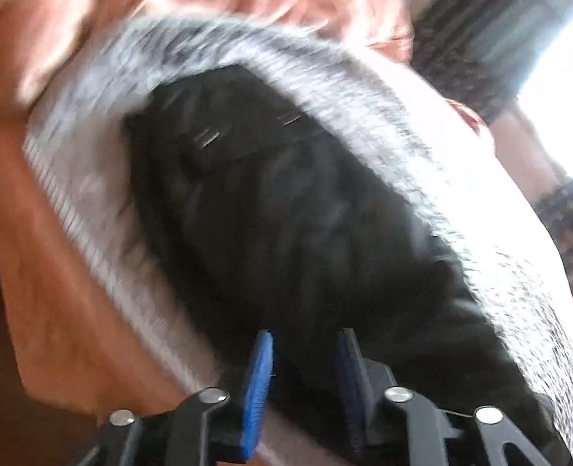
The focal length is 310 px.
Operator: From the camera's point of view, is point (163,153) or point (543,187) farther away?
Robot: point (543,187)
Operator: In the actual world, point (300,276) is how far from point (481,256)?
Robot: 0.372 m
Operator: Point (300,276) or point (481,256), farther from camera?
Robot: point (481,256)
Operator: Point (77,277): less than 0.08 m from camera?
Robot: no
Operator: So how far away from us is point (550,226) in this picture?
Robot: 2.505 m
